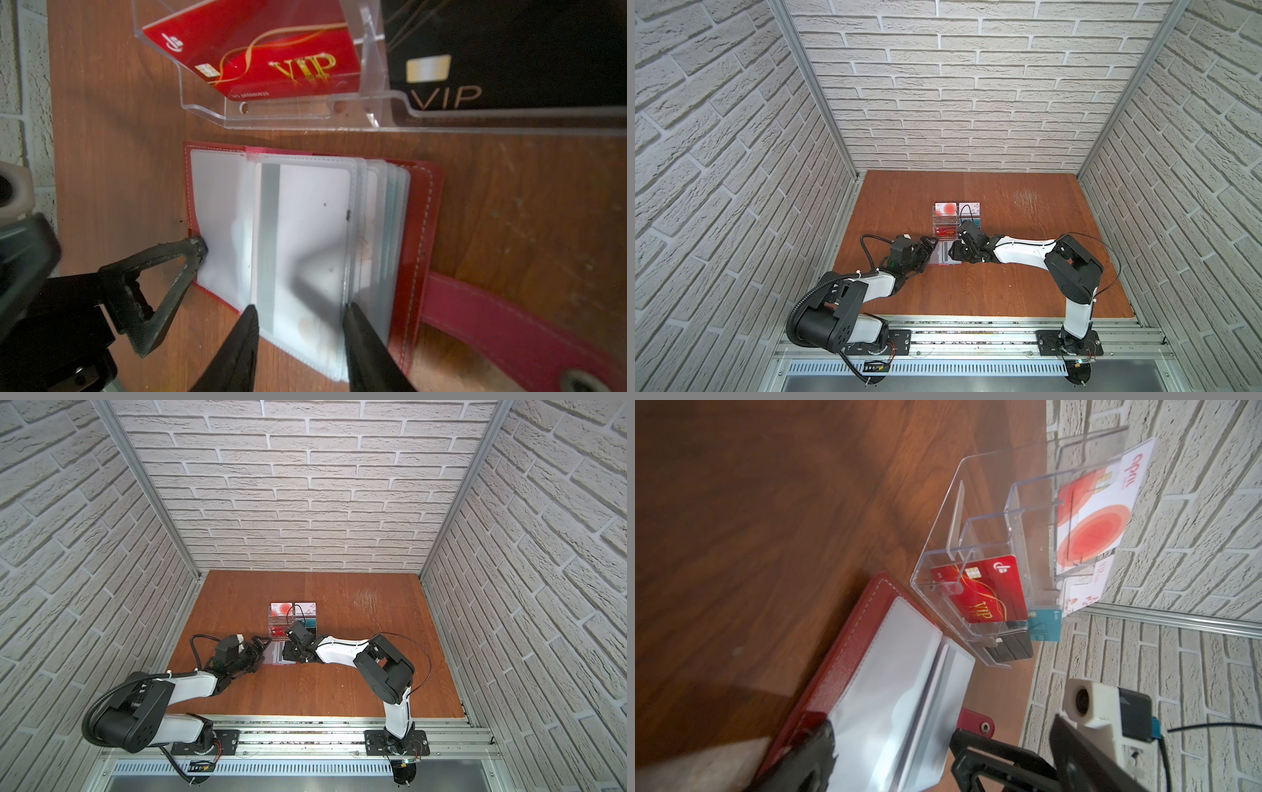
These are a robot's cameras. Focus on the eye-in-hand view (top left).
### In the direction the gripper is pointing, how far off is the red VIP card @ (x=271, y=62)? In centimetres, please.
4.8 centimetres

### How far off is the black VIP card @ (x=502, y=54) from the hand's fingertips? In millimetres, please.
107 millimetres

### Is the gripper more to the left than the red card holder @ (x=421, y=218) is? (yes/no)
yes

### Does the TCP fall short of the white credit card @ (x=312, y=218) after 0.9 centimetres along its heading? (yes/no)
yes

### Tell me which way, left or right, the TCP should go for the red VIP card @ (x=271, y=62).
left

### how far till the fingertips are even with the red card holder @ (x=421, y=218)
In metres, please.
0.012 metres

